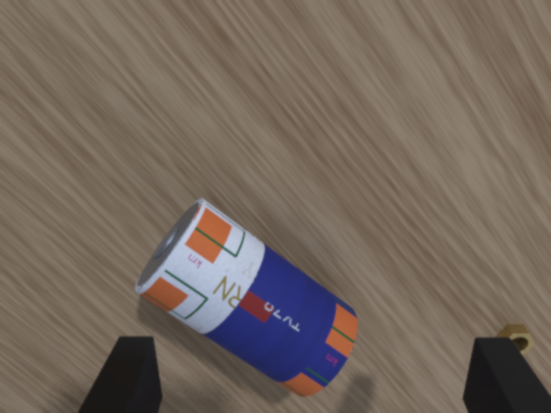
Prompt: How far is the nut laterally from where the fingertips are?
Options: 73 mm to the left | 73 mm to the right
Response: 73 mm to the right

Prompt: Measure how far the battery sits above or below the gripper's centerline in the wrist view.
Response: 2 mm up

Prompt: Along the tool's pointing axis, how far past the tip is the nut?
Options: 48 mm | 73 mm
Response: 48 mm

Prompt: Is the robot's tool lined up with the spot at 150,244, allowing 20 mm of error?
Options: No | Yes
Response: No

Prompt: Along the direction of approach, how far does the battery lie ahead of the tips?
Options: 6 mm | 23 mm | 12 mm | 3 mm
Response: 23 mm

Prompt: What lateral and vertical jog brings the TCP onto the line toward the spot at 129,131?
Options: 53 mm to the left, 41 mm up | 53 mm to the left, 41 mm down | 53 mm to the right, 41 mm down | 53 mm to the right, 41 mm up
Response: 53 mm to the left, 41 mm up

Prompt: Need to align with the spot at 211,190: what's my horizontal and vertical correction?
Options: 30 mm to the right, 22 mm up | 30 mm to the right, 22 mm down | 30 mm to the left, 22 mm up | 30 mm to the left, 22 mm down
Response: 30 mm to the left, 22 mm up

